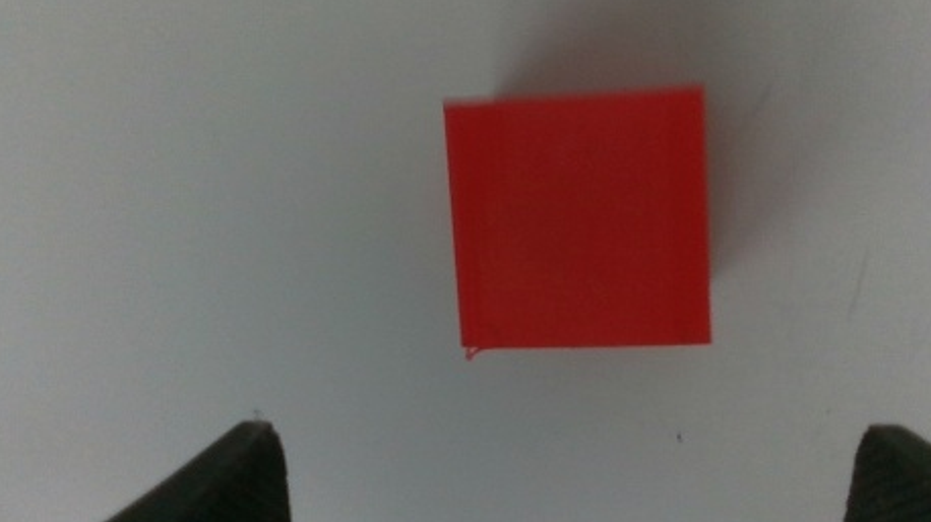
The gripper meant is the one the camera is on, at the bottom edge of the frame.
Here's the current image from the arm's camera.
Q: how far forward along the gripper's pointing direction is the red cube relative to the finger tips
a: 22 mm
b: 69 mm
c: 39 mm
A: b
Q: Up or down from the gripper's aim in the wrist cam: how far to the red cube?
a: 28 mm down
b: 28 mm up
A: b
Q: Is the red cube left or right of the gripper, and by how much? I need it in mm.
A: 6 mm right
